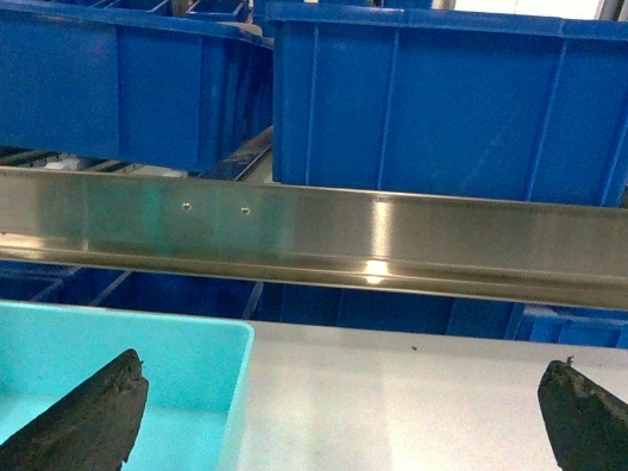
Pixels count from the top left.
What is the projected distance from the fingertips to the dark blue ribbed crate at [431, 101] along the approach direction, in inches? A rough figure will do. Approximately 14 inches.
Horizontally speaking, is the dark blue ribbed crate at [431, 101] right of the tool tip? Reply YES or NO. YES.
